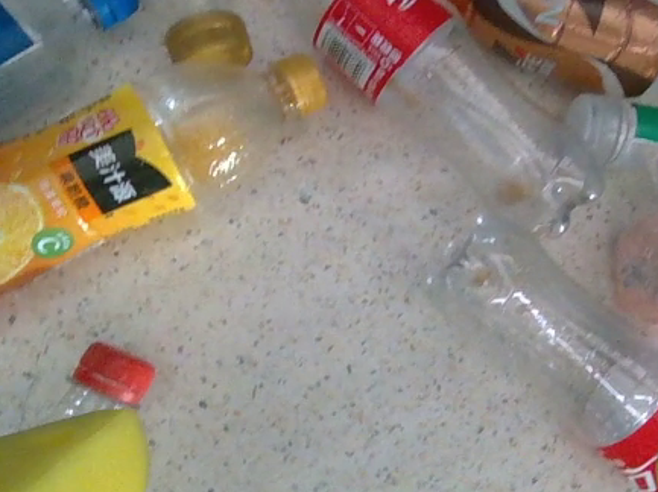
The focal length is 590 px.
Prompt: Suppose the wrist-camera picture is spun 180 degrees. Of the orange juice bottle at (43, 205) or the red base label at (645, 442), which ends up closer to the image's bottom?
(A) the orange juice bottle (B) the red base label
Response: (A) the orange juice bottle

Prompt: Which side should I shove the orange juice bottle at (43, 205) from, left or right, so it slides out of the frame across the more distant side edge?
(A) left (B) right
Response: (A) left

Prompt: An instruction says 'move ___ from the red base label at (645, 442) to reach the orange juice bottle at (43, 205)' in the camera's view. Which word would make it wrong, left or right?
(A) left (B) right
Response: (B) right

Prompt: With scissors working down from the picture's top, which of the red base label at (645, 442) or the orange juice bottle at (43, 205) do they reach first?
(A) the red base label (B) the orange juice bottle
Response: (B) the orange juice bottle

